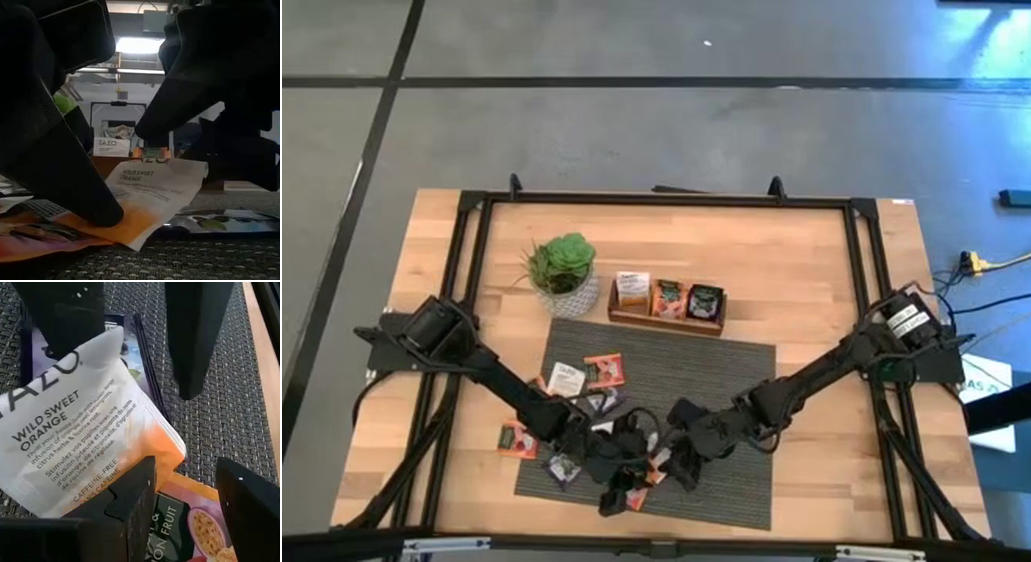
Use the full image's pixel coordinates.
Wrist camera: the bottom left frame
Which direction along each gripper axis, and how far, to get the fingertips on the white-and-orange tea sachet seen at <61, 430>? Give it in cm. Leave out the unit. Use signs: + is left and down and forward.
3.9, -2.7, -2.4
